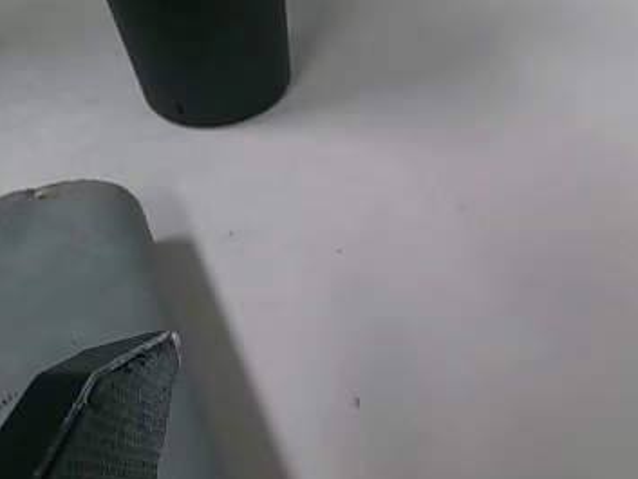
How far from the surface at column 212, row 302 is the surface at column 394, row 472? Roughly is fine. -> Approximately 8 centimeters.
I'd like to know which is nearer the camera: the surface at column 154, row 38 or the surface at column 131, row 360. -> The surface at column 131, row 360.
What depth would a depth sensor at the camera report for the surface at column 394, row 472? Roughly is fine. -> Approximately 18 centimeters.
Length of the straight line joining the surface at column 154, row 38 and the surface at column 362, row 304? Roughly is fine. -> Approximately 12 centimeters.
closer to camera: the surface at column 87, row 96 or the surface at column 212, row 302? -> The surface at column 212, row 302.
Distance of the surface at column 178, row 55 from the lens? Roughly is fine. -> Approximately 27 centimeters.
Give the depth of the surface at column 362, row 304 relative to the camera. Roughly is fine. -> Approximately 22 centimeters.
